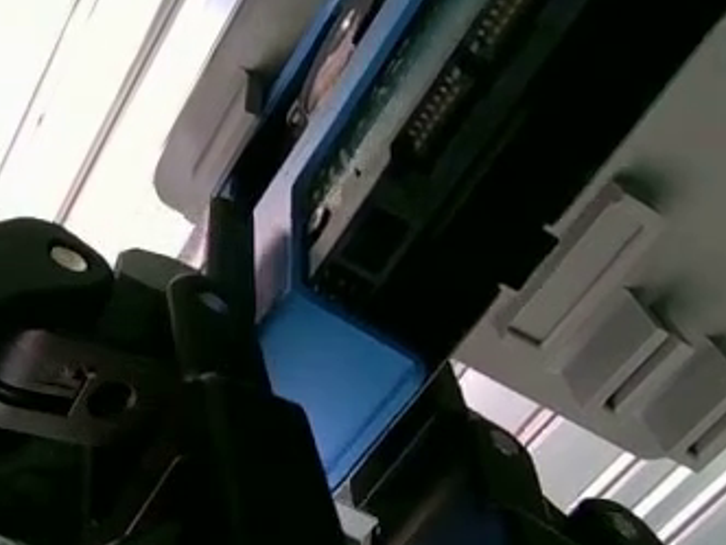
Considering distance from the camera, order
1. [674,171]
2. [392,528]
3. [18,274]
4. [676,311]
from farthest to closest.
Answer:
[676,311]
[674,171]
[392,528]
[18,274]

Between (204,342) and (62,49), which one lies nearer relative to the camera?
(204,342)

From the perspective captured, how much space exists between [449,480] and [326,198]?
44 millimetres

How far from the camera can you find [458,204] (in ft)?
0.37

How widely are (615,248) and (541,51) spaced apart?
17.7cm

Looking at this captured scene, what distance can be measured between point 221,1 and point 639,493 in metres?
0.23

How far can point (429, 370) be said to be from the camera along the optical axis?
0.12m

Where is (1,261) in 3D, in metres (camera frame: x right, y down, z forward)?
(-0.042, -0.001, 0.096)

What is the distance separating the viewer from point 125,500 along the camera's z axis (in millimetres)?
93

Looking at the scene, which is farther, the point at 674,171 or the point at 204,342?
the point at 674,171

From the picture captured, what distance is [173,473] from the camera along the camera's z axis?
0.09m

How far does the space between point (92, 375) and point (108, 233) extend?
0.18 m

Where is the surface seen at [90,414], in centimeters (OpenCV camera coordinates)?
(-3.3, 1.7, 10.0)

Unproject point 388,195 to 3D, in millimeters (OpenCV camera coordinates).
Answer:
(3, -10, 114)

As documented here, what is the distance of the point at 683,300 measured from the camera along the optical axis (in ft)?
0.96

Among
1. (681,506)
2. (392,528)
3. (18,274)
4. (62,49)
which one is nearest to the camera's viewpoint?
(18,274)

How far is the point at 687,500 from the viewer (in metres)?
0.34

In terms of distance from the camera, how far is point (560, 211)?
0.11m

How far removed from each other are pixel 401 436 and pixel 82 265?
0.182 ft

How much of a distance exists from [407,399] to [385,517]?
2.0 cm

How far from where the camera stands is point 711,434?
11.54 inches

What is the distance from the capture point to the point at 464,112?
11.1cm
